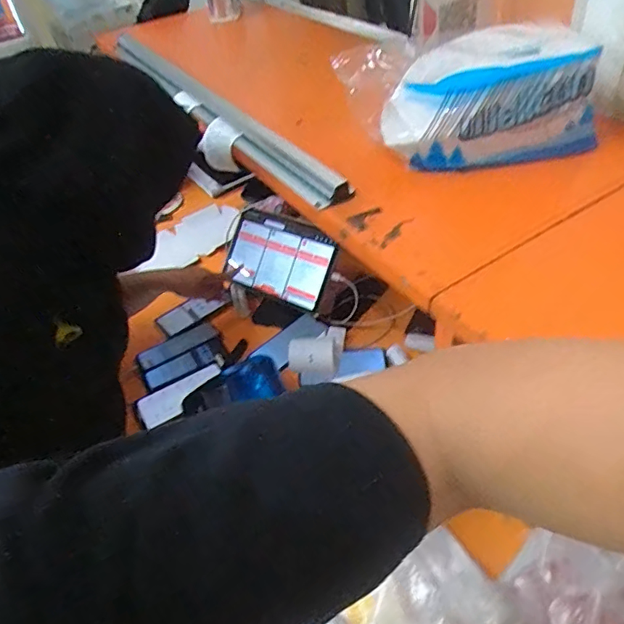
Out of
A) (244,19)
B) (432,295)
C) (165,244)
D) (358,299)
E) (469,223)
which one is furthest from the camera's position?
(244,19)

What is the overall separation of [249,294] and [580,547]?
0.712 metres

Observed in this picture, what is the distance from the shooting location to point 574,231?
0.547m

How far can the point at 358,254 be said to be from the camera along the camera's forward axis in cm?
59.0

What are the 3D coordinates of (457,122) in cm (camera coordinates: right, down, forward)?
(17.8, -23.1, 62.8)

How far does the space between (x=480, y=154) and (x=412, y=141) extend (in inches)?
3.49

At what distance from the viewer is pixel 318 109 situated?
0.884 metres

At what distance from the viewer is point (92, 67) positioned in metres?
0.429

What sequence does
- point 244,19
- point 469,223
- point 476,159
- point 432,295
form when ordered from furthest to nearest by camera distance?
point 244,19
point 476,159
point 469,223
point 432,295

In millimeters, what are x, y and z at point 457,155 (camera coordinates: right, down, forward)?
(186, -200, 658)

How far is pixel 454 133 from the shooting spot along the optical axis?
638 millimetres

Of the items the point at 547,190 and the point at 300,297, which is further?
the point at 300,297

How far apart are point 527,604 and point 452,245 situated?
1.359 ft

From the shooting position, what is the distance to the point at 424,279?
534 millimetres

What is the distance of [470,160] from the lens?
26.07 inches

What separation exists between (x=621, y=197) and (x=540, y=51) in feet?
0.639

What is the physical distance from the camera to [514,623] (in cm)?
59.4

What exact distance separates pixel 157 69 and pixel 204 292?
412mm

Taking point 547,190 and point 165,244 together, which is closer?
point 547,190

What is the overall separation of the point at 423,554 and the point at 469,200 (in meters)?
0.455

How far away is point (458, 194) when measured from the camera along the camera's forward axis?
25.09 inches

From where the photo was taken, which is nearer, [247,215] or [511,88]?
[511,88]

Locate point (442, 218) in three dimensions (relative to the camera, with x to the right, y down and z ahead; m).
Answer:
(0.152, -0.110, 0.600)
